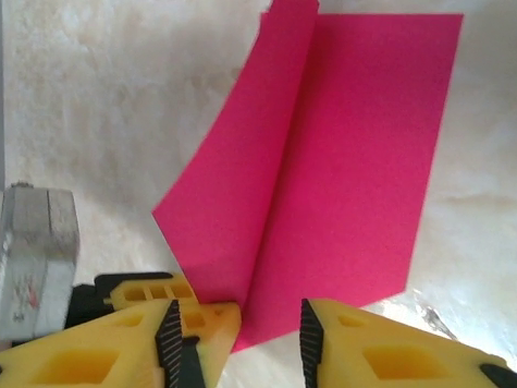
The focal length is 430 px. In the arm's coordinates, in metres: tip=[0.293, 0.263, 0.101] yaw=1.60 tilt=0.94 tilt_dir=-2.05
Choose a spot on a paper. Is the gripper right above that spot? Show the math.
Paper: at (347, 154)
Spot straight below the gripper: (434, 249)
Gap right in the image ≈ -0.035 m
Gap up in the image ≈ 0.033 m
Image right, in the arm's axes = (cos(yaw), sin(yaw)) = (cos(1.60), sin(1.60)) = (-0.029, 1.000)
Image up, in the arm's axes = (-sin(yaw), cos(yaw)) = (-1.000, -0.029)
Move = gap right * image right + gap up * image up = -0.035 * (-0.029, 1.000) + 0.033 * (-1.000, -0.029) = (-0.032, -0.036) m
Goal = tip + move = (0.293, 0.263) + (-0.032, -0.036) = (0.261, 0.227) m
Length of the move = sqrt((-0.032)^2 + (-0.036)^2) = 0.048 m
Lined up (within 0.02 m)? 0.048 >= 0.02, so no
